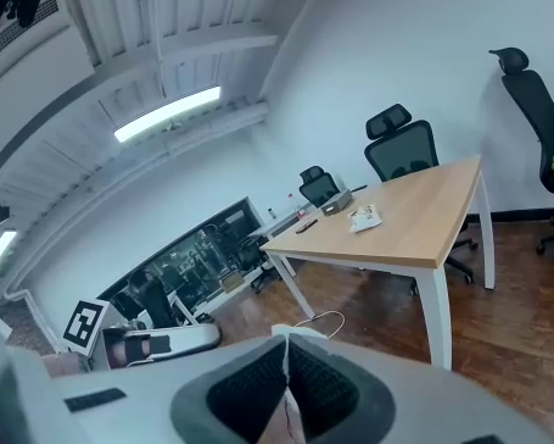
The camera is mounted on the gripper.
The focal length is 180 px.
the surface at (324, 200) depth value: 2.283 m
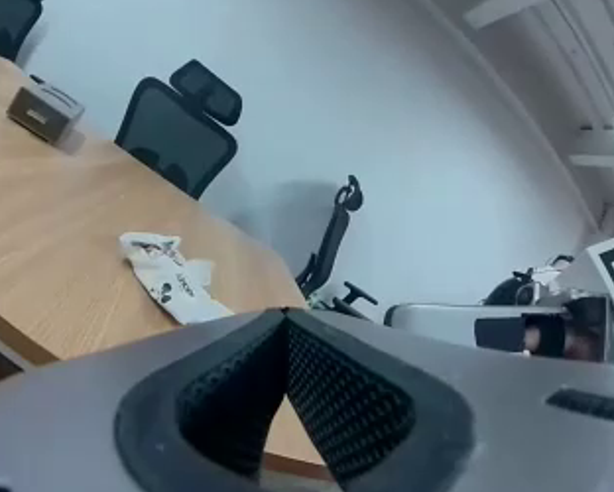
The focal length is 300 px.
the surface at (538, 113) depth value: 2.104 m
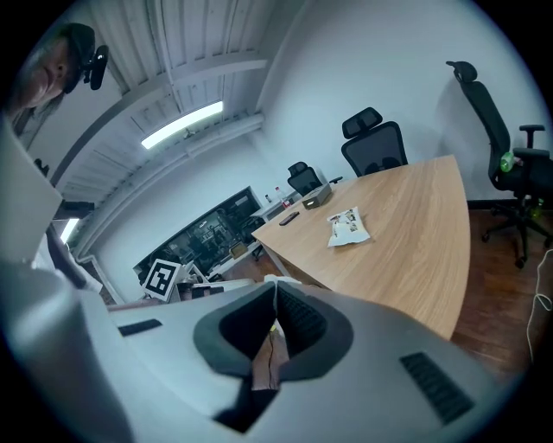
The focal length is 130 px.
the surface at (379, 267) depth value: 0.212 m
